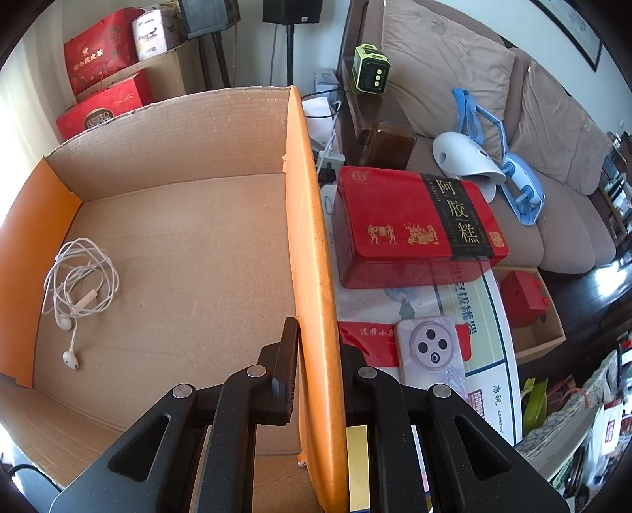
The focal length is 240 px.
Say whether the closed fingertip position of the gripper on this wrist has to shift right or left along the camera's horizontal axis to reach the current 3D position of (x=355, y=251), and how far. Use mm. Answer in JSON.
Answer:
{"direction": "right", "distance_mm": 38}

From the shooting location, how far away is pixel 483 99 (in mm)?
516

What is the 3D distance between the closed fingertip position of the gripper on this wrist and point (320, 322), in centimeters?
6.6

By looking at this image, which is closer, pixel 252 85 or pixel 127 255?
pixel 127 255

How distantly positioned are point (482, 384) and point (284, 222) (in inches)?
11.30

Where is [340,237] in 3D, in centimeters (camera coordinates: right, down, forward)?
(3.2, -2.5, 25.2)

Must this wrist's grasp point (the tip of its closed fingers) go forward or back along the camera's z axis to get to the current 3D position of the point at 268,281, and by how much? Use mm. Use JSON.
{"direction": "forward", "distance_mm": 39}

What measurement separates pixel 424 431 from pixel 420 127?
30.20 inches

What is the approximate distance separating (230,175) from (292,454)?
23.2 cm

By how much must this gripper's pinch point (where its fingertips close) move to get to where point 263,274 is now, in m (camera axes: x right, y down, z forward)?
(-0.034, -0.028, 0.042)

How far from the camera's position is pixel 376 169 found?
0.253 meters

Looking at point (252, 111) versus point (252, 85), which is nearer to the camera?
point (252, 111)

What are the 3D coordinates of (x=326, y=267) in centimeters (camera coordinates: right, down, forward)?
(0.5, 0.2, 7.1)

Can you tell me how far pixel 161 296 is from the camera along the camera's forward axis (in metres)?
0.156

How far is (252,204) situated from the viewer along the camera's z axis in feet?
0.659

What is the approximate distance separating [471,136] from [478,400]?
0.648 meters

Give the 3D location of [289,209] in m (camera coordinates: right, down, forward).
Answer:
(-0.015, -0.039, 0.176)

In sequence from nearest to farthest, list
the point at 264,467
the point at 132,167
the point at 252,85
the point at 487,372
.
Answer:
the point at 264,467, the point at 132,167, the point at 487,372, the point at 252,85

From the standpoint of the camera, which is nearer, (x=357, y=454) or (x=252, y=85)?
(x=357, y=454)

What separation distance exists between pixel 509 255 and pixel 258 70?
1.060m

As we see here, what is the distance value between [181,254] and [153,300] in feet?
0.142

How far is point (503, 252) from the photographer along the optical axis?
0.216 meters

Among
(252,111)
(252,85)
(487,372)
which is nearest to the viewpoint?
(252,111)

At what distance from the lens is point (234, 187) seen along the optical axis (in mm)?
209

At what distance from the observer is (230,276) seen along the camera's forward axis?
0.552 ft

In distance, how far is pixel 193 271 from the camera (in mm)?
168

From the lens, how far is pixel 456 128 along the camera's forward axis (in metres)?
0.575
